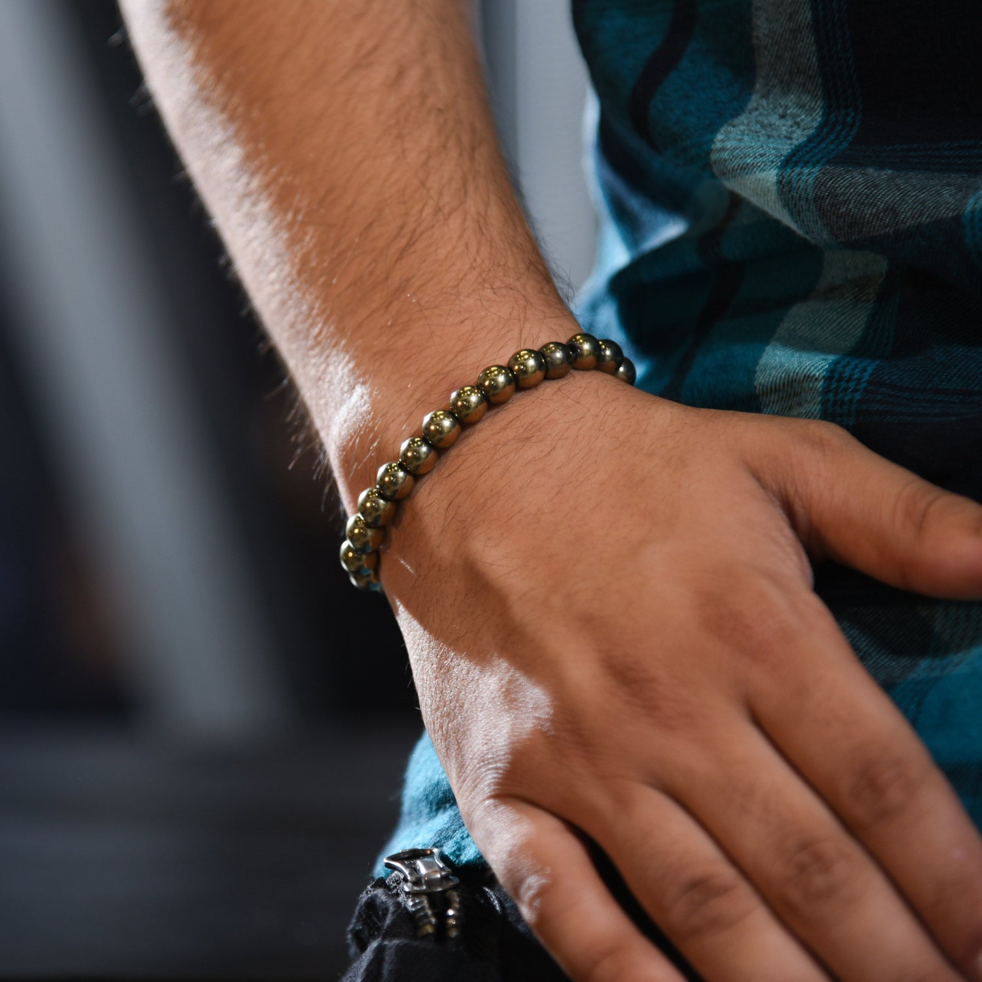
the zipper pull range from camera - 27.5 centimetres
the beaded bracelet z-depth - 28.9 centimetres
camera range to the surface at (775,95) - 31.1 centimetres
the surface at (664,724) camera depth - 25.7 centimetres
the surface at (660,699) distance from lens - 25.7 centimetres
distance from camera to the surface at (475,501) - 28.4 centimetres
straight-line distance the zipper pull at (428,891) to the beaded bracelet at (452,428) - 8.8 centimetres
